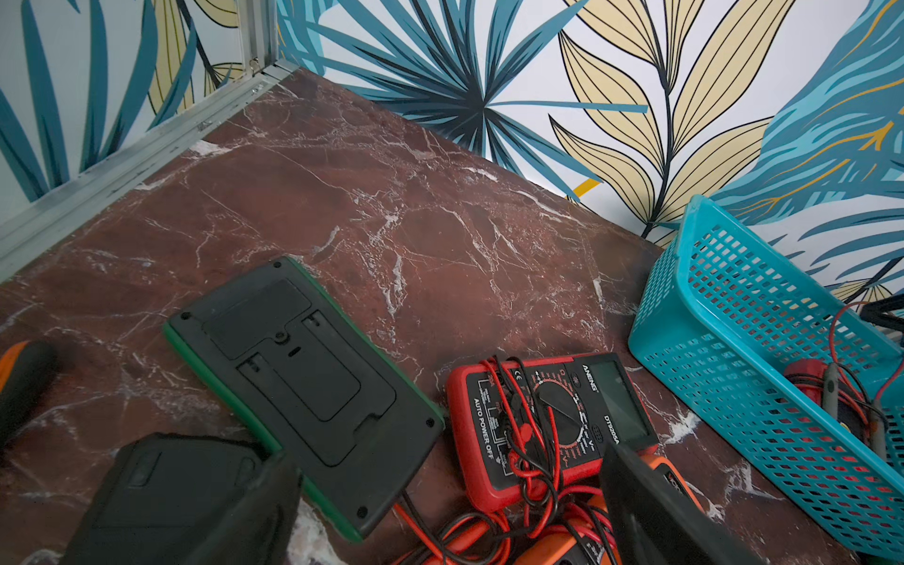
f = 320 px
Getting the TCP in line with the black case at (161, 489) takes 13 centimetres left and 6 centimetres down.
